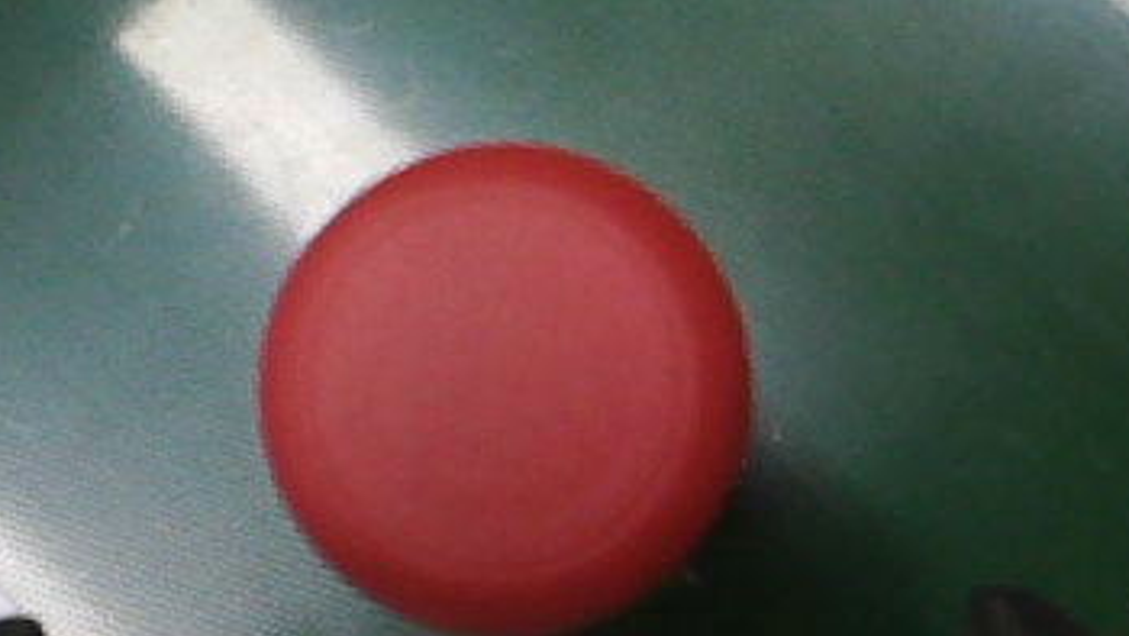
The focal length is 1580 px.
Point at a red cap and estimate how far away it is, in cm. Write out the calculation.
Pixel: (511, 392)
Edge pixels: (345, 575), (670, 203)
Apparent size = √((670 − 345)² + (575 − 203)²) = 494 px
Physical size ≈ 3.7 cm
Distance = focal length × physical size / apparent size = 1580 × 3.7 / 494 = 11.8 cm
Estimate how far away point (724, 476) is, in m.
0.117
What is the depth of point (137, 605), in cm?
19.6
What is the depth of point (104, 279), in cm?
20.6
